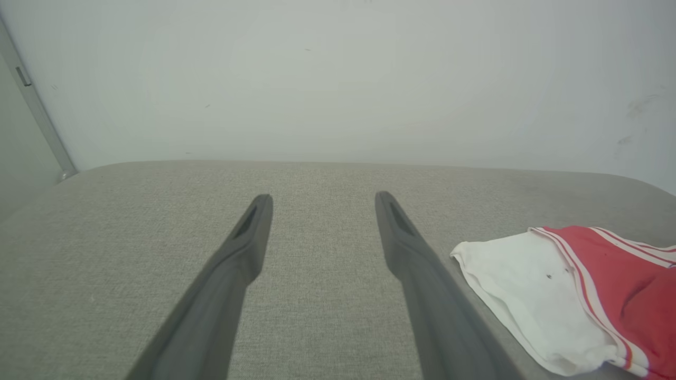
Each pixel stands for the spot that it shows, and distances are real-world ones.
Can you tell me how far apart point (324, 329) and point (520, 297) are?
17.9 centimetres

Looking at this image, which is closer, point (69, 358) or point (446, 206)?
point (69, 358)

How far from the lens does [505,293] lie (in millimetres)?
231

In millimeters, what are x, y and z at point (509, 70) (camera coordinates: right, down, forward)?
(366, -236, 536)

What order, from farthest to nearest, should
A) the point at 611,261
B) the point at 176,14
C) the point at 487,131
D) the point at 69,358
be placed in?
the point at 487,131 > the point at 176,14 > the point at 611,261 > the point at 69,358

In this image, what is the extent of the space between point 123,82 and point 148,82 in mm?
48

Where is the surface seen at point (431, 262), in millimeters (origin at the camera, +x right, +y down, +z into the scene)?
(26, 22, 72)

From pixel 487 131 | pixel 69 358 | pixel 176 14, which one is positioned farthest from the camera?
pixel 487 131

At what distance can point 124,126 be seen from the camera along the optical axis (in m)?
0.545

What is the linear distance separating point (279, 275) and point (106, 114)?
1.865 ft

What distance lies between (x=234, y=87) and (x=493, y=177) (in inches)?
20.07

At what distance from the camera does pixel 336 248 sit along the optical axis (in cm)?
26.5

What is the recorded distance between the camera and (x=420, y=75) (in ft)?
1.735

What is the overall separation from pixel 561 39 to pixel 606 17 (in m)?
0.103

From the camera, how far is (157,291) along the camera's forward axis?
0.706 feet

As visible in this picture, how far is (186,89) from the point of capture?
0.514 m

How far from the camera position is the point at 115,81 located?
0.495 m

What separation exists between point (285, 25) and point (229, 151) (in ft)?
0.949

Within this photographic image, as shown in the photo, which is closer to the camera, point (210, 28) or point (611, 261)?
point (611, 261)

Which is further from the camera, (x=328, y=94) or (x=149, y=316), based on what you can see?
(x=328, y=94)

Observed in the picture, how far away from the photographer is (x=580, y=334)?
8.03 inches

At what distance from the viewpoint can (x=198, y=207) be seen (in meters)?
0.310

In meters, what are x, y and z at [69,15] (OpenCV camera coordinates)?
(-0.473, -0.299, 0.427)
